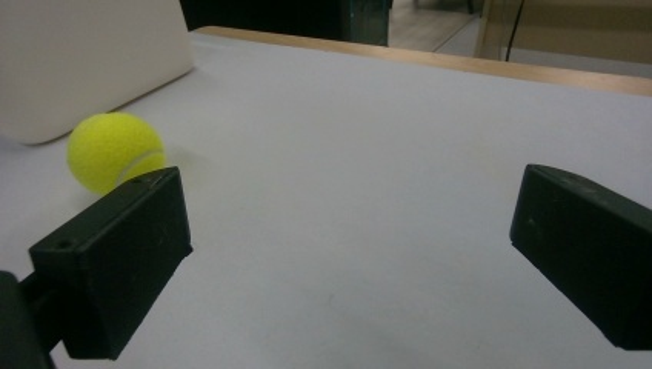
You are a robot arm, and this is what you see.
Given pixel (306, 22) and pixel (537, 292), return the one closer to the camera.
pixel (537, 292)
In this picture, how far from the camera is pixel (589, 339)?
roughly 0.160 metres
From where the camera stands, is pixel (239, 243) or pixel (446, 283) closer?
pixel (446, 283)
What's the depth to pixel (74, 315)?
roughly 0.059 metres
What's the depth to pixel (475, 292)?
roughly 0.184 metres
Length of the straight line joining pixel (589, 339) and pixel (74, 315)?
roughly 0.206 metres
